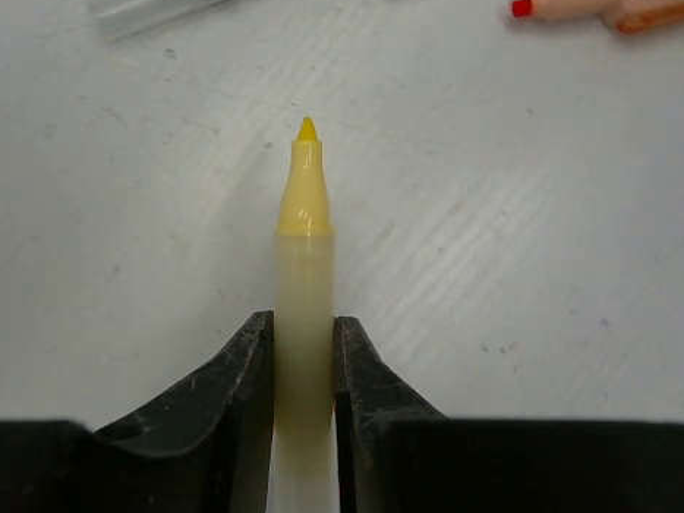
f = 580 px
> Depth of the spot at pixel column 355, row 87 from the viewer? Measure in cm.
It's roughly 17.3 centimeters from the lens.
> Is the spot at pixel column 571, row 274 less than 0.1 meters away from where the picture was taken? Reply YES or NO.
NO
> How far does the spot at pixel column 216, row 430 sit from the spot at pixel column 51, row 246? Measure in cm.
Best guess: 11.5 centimeters.
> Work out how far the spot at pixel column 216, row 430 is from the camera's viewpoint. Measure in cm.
Approximately 7.3 centimeters.
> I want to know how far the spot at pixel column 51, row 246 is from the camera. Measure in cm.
The camera is 16.3 centimeters from the spot at pixel column 51, row 246.
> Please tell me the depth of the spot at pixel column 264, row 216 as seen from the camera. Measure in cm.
The depth is 17.1 centimeters.
